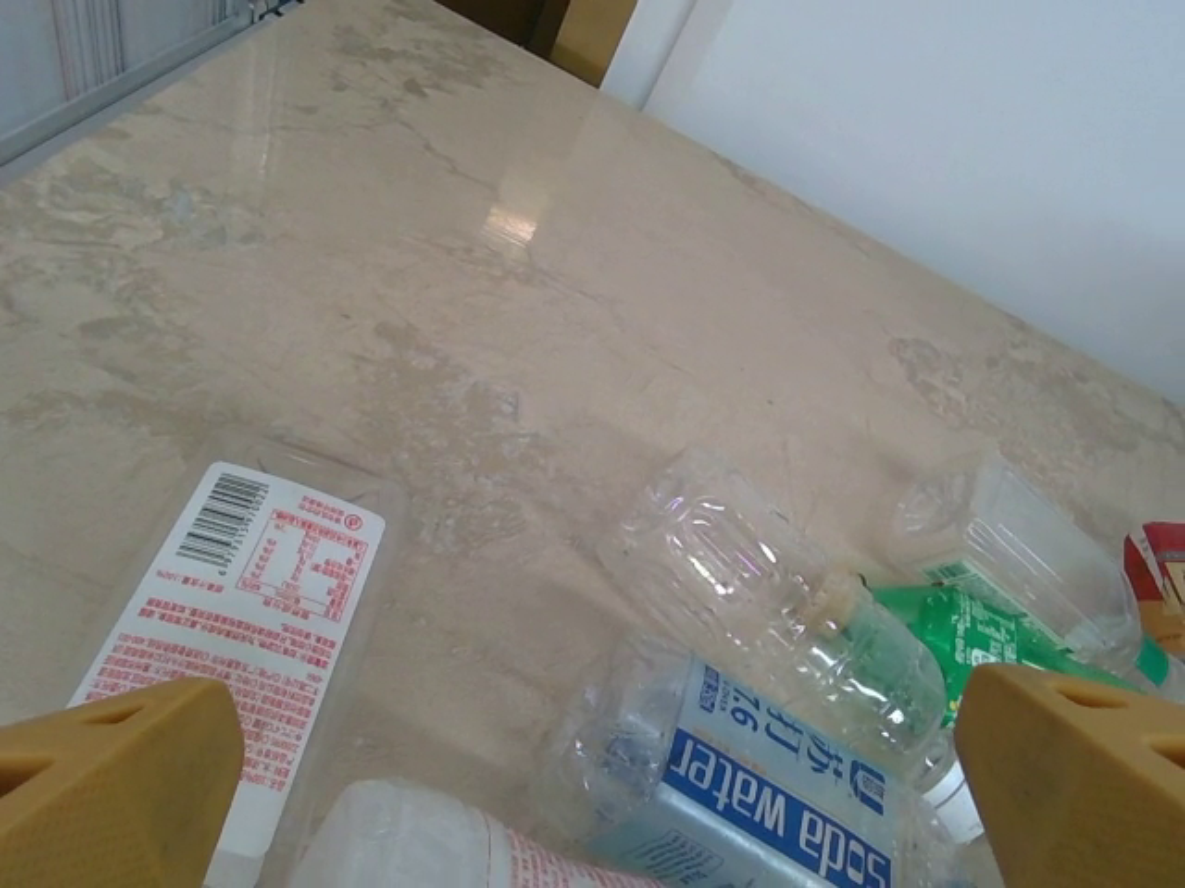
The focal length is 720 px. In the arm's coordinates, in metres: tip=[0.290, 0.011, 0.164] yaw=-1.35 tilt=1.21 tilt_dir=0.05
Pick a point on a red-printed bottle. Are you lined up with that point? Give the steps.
Red-printed bottle: pixel (250, 602)
Spot straight below the gripper: (426, 844)
Error right in the picture ≈ -0.051 m
Error up in the picture ≈ 0.053 m
Picture right, in the arm's axes = (cos(yaw), sin(yaw)) = (cos(-1.35), sin(-1.35)) = (0.219, -0.976)
Picture up, in the arm's axes = (-sin(yaw), cos(yaw)) = (0.976, 0.219)
Move = error right * picture right + error up * picture up = -0.051 * (0.219, -0.976) + 0.053 * (0.976, 0.219) = (0.041, 0.061) m
Goal = tip + move = (0.290, 0.011) + (0.041, 0.061) = (0.331, 0.072) m
Distance to move = sqrt(0.041^2 + 0.061^2) = 0.073 m
Lined up (within 0.02 m)? 0.073 >= 0.02, so no
